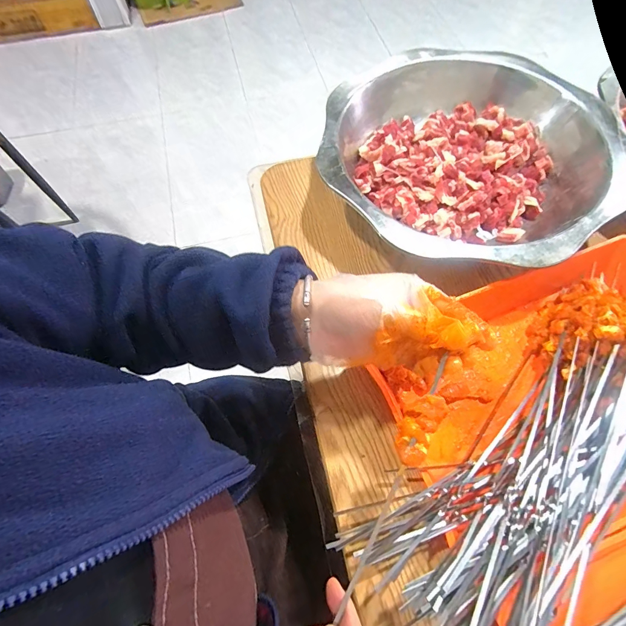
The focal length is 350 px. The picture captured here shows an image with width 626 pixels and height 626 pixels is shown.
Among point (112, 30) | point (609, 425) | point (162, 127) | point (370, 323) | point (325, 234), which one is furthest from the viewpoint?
point (112, 30)

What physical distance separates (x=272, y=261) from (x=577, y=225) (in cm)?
32.7

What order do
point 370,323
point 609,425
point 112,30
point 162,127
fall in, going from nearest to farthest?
point 370,323 → point 609,425 → point 162,127 → point 112,30

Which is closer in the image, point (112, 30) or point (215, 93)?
point (215, 93)

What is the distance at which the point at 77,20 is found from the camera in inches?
79.10

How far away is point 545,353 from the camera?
36.8cm

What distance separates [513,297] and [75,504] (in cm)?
42.4

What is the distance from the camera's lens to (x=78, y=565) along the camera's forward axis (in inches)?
6.02

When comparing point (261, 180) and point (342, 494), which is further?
point (261, 180)

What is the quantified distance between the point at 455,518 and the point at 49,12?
9.445 ft

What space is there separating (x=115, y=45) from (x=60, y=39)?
284 millimetres

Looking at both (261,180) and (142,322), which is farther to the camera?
(261,180)

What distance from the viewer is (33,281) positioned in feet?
0.81

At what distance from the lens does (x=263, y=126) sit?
1.66 meters

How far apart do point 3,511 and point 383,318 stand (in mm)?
227

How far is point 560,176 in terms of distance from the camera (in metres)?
0.47

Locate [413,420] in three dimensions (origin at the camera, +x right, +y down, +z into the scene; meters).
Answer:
(0.075, 0.080, 0.257)

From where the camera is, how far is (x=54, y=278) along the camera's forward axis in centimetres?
25.8

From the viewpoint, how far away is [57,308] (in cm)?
24.8

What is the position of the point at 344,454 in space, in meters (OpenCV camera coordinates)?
(0.032, 0.144, 0.352)

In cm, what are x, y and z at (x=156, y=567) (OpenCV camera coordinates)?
(-8.2, 13.4, 18.3)

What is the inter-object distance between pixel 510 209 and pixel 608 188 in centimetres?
9.7

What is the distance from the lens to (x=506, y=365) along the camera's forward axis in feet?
1.24
